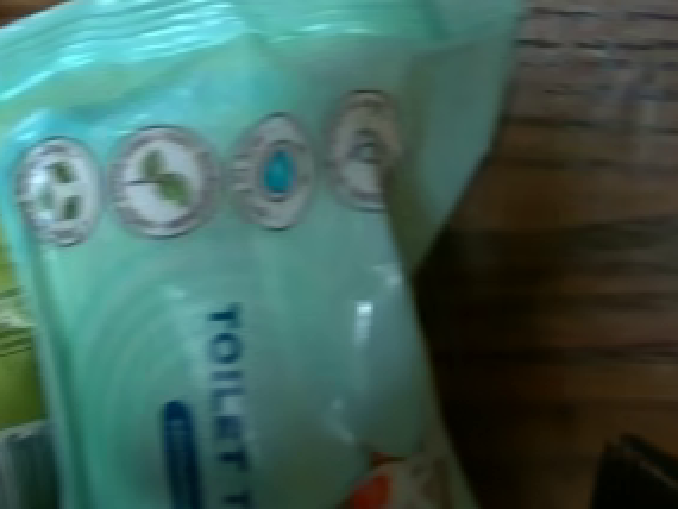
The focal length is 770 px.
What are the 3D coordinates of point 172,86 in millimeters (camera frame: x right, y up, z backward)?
(-21, 21, -96)

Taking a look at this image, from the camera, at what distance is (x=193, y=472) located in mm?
95

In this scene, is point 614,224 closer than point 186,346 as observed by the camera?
No

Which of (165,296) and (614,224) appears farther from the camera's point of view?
(614,224)

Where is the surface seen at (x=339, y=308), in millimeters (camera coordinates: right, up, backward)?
(0, -6, -91)

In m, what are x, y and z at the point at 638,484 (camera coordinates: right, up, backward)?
(0.032, -0.025, -0.090)

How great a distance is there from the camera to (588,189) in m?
0.118

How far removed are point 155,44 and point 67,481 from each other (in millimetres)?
59

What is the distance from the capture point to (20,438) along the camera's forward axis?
0.362 ft

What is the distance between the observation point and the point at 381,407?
93mm

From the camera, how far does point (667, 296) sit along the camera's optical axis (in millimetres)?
118

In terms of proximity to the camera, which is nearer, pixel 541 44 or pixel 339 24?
pixel 339 24

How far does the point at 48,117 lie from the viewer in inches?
3.88

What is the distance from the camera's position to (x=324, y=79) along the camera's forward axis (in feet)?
0.305

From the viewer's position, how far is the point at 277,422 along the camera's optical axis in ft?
0.306

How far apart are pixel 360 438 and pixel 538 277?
0.043 metres

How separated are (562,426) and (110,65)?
0.085m

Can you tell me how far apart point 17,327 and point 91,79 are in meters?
0.039

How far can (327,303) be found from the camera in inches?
3.61

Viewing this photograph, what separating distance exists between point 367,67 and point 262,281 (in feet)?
0.094

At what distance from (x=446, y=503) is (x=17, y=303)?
2.60 inches
